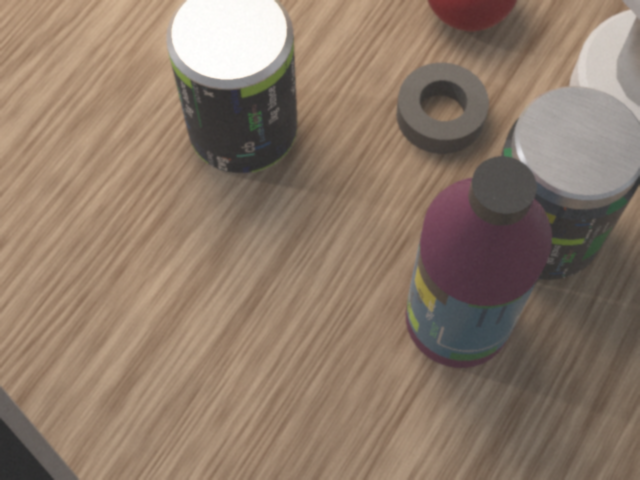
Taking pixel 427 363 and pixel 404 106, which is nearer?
pixel 427 363

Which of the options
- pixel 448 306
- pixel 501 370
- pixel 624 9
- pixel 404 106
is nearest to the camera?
pixel 448 306

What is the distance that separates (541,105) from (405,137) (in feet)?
0.450

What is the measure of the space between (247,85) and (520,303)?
0.639ft

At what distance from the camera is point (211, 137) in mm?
629

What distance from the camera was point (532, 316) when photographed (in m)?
0.628

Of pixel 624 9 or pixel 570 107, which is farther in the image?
pixel 624 9

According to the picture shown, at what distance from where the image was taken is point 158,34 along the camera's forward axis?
2.353ft

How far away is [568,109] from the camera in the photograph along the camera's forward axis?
559 millimetres

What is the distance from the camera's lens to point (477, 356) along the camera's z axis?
595mm

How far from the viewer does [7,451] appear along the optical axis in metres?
0.499

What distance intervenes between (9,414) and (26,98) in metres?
0.279

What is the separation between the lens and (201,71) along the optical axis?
0.573m

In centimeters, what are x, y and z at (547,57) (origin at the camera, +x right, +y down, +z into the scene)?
(15.9, -12.8, 70.8)

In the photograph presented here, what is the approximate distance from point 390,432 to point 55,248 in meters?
0.243

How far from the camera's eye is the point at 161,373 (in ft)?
2.012

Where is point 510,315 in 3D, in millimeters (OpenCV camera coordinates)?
(102, 41, 544)
